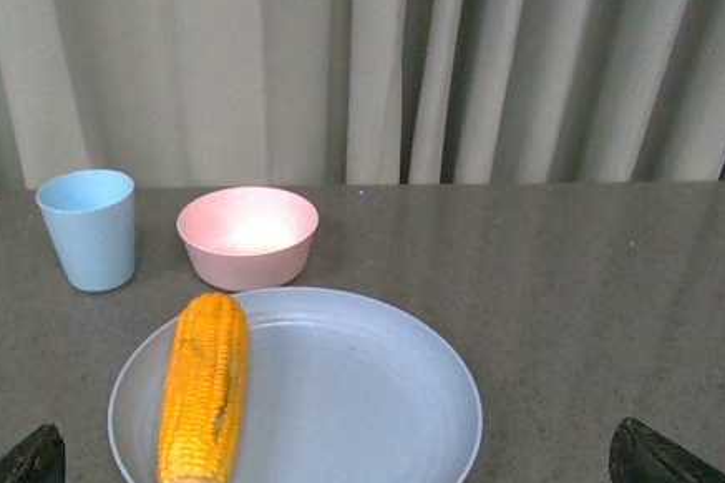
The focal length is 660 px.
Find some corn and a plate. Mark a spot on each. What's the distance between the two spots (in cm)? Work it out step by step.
Corn: at (206, 399), depth ≈ 37.3 cm
Plate: at (364, 417), depth ≈ 41.7 cm
Gap across the image ≈ 9.6 cm
Depth gap = 41.7 − 37.3 = 4.4 cm
Total distance = √(gap across the image² + depth gap²) = √(9.6² + 4.4²) = 10.6 cm
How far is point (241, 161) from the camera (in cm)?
69.9
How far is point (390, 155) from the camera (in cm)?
69.6
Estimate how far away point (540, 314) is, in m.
0.517
